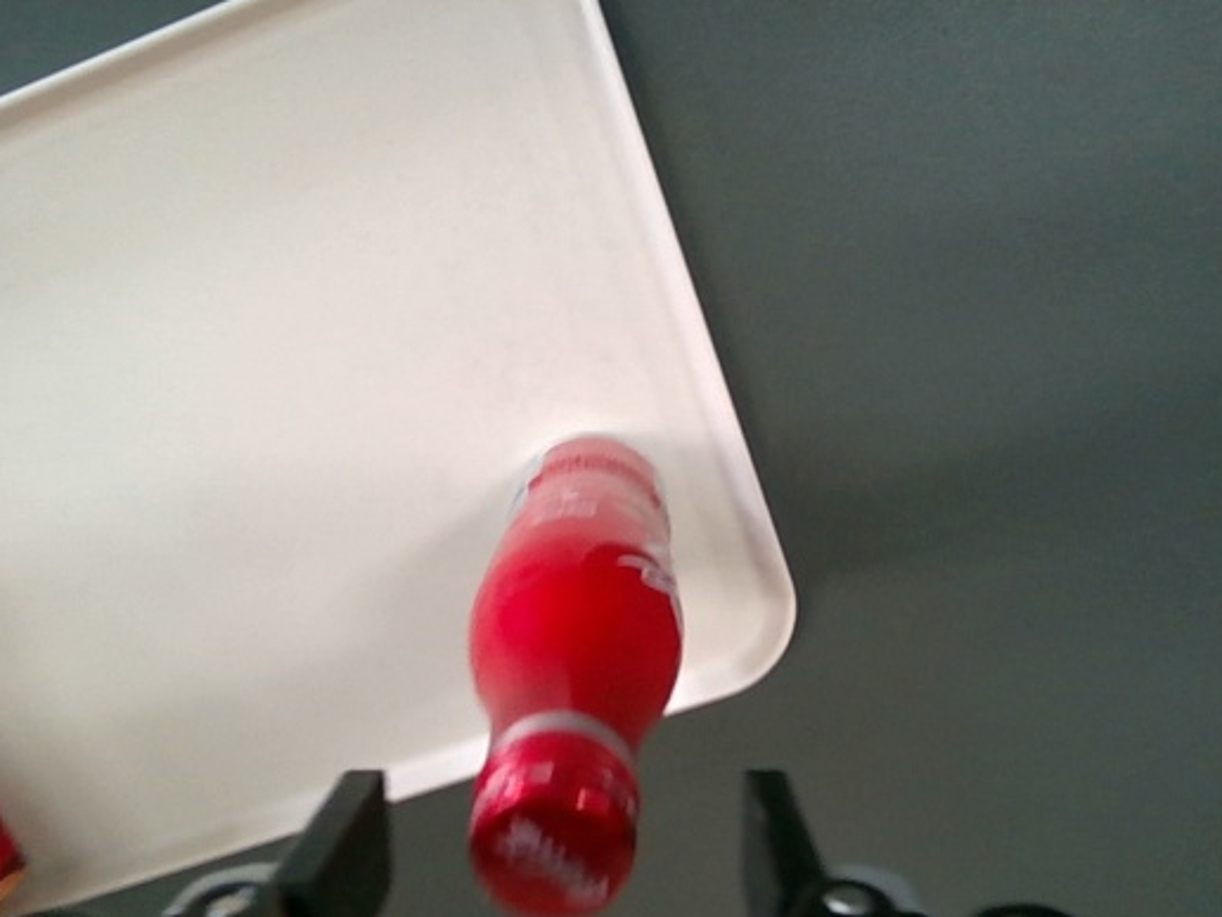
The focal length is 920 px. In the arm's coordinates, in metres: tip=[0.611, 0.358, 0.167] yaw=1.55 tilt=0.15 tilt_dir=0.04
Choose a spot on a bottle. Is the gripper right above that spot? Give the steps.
Bottle: pixel (571, 664)
Where the gripper would land: (552, 810)
Gap right in the image ≈ 0.002 m
Gap up in the image ≈ 0.011 m
Image right, in the arm's axes = (cos(yaw), sin(yaw)) = (cos(1.55), sin(1.55)) = (0.021, 1.000)
Image up, in the arm's axes = (-sin(yaw), cos(yaw)) = (-1.000, 0.021)
Move = gap right * image right + gap up * image up = 0.002 * (0.021, 1.000) + 0.011 * (-1.000, 0.021) = (-0.011, 0.002) m
Target = tip + move = (0.611, 0.358) + (-0.011, 0.002) = (0.600, 0.360) m
Distance to move = sqrt((-0.011)^2 + 0.002^2) = 0.011 m
Lined up (within 0.02 m)? 0.011 < 0.02, so yes
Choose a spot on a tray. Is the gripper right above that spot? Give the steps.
Tray: pixel (268, 401)
Where the gripper would land: (552, 810)
Gap right in the image ≈ -0.105 m
Gap up in the image ≈ 0.042 m
Image right, in the arm's axes = (cos(yaw), sin(yaw)) = (cos(1.55), sin(1.55)) = (0.021, 1.000)
Image up, in the arm's axes = (-sin(yaw), cos(yaw)) = (-1.000, 0.021)
Move = gap right * image right + gap up * image up = -0.105 * (0.021, 1.000) + 0.042 * (-1.000, 0.021) = (-0.044, -0.104) m
Target = tip + move = (0.611, 0.358) + (-0.044, -0.104) = (0.567, 0.254) m
Distance to move = sqrt((-0.044)^2 + (-0.104)^2) = 0.113 m
Lined up (within 0.02 m)? 0.113 >= 0.02, so no
